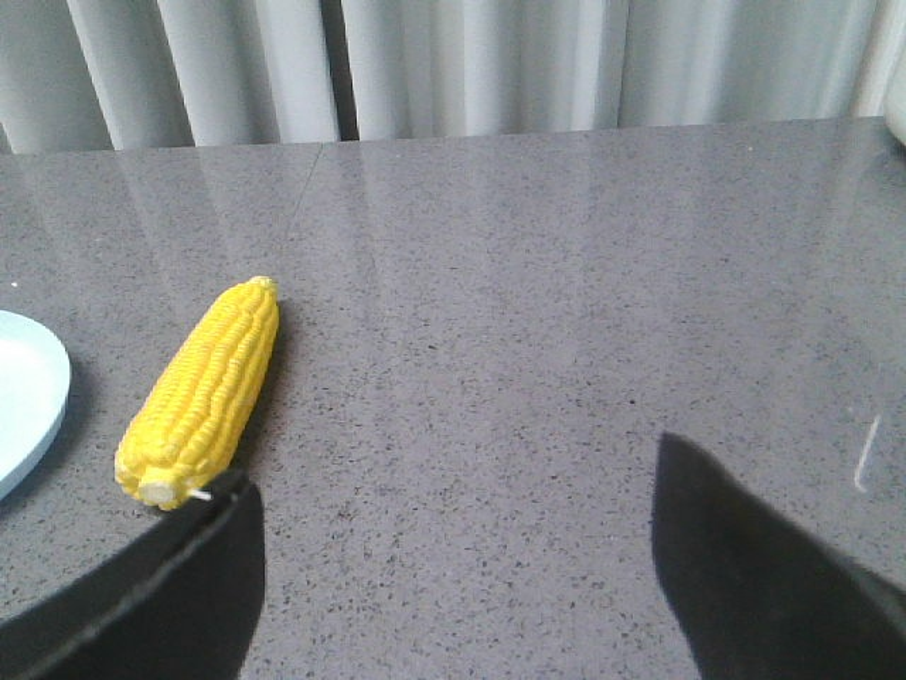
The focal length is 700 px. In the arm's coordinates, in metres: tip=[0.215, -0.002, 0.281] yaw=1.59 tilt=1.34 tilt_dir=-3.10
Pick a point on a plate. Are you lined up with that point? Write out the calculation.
Plate: pixel (33, 353)
Spot straight below the gripper: below the picture
Offset right in the picture ≈ -0.267 m
Offset up in the picture ≈ 0.261 m
Picture right, in the arm's axes = (cos(yaw), sin(yaw)) = (cos(1.59), sin(1.59)) = (-0.019, 1.000)
Picture up, in the arm's axes = (-sin(yaw), cos(yaw)) = (-1.000, -0.019)
Move = offset right × picture right + offset up × picture up = -0.267 × (-0.019, 1.000) + 0.261 × (-1.000, -0.019) = (-0.256, -0.272) m
New position = tip + move = (0.215, -0.002) + (-0.256, -0.272) = (-0.041, -0.274) m
Distance to move = √((-0.256)² + (-0.272)²) = 0.374 m
Lined up (within 0.02 m)? 0.374 ≥ 0.02, so no
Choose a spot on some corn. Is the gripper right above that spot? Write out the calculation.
Corn: pixel (180, 439)
Spot straight below the gripper: below the picture
Offset right in the picture ≈ -0.136 m
Offset up in the picture ≈ 0.154 m
Picture right, in the arm's axes = (cos(yaw), sin(yaw)) = (cos(1.59), sin(1.59)) = (-0.019, 1.000)
Picture up, in the arm's axes = (-sin(yaw), cos(yaw)) = (-1.000, -0.019)
Move = offset right × picture right + offset up × picture up = -0.136 × (-0.019, 1.000) + 0.154 × (-1.000, -0.019) = (-0.151, -0.139) m
New position = tip + move = (0.215, -0.002) + (-0.151, -0.139) = (0.064, -0.141) m
Distance to move = √((-0.151)² + (-0.139)²) = 0.205 m
Lined up (within 0.02 m)? 0.205 ≥ 0.02, so no
